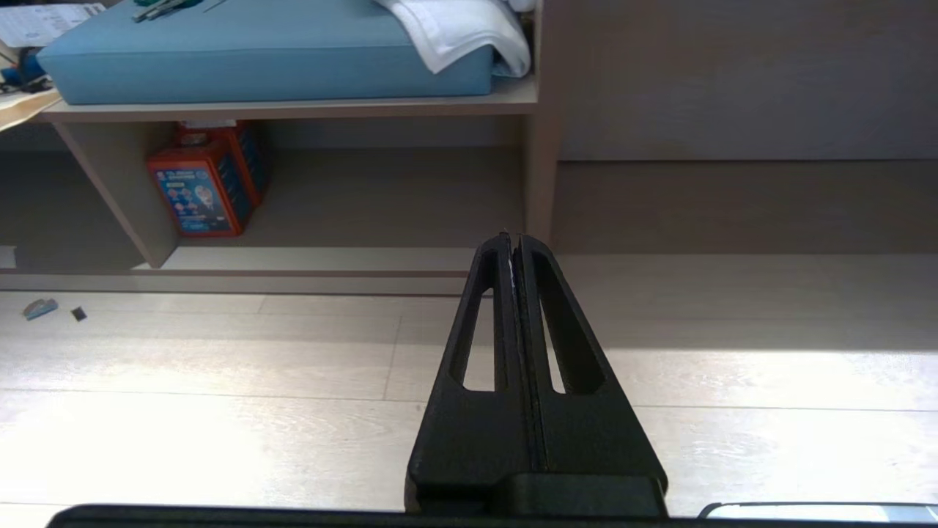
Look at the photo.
### Estimate the red box at [196, 173]'s real width, not how big it looks in the image. No need to be exact.
16 centimeters

### Camera distance of the red box at [196, 173]? No need to be exact.
98 centimeters

